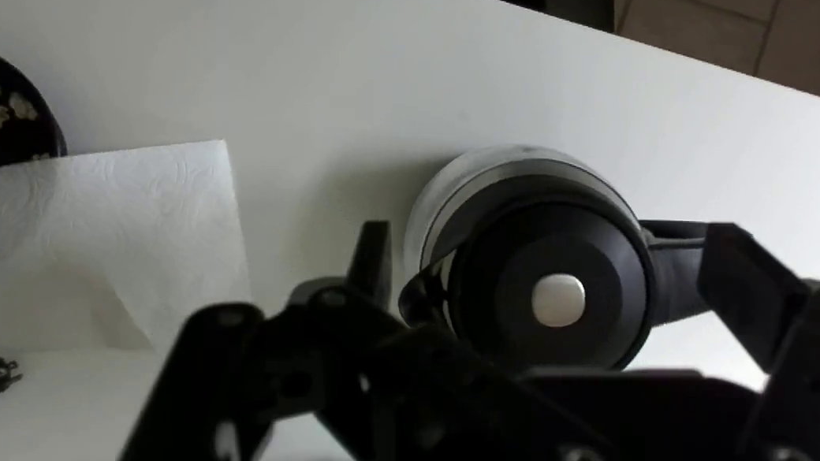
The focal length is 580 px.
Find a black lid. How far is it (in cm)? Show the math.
Location: (551, 237)
Edges: (449, 283), (647, 285)
Span in the image = √((647 − 449)² + (285 − 283)²) = 198 px
Actual span ≈ 9.8 cm
Distance from the camera = focal length × actual span ÷ span in the image = 580 × 9.8 ÷ 198 = 28.7 cm
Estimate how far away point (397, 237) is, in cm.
50.2
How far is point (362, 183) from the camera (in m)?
0.499
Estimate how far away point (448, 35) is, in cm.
49.3
